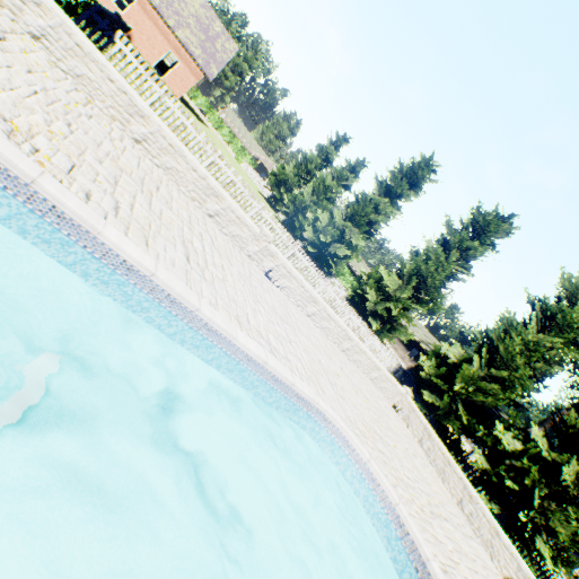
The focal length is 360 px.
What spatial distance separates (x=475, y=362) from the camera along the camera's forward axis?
686 inches

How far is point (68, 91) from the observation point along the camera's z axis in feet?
22.3

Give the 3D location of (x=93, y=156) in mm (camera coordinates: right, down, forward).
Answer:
(-3143, -2156, 5760)

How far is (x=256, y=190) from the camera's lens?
4181 cm

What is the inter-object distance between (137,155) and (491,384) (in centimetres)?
1807

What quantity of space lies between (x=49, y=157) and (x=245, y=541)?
282 inches

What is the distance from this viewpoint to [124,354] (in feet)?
18.1

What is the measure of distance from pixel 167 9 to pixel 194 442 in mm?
35444

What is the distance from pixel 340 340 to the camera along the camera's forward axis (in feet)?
45.4

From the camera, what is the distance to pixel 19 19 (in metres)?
6.69

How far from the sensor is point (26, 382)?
5125 millimetres

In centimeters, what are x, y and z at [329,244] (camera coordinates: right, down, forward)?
(341, -395, 3050)

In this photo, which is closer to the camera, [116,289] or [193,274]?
[116,289]

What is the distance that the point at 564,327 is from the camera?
16.7 metres

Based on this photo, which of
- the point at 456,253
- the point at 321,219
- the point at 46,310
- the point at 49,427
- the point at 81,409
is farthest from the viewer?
the point at 321,219

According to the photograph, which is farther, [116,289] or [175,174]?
[175,174]

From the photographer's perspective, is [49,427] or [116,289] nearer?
[116,289]

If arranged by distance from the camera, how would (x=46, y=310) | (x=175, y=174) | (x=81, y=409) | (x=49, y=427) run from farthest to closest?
(x=175, y=174), (x=81, y=409), (x=49, y=427), (x=46, y=310)

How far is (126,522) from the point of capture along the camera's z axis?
17.6 feet

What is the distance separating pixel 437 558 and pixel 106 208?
28.3 ft

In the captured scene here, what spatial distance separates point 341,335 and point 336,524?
673cm

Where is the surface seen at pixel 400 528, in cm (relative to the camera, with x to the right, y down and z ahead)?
(217, 461, 732)

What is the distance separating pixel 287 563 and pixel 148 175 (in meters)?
8.49
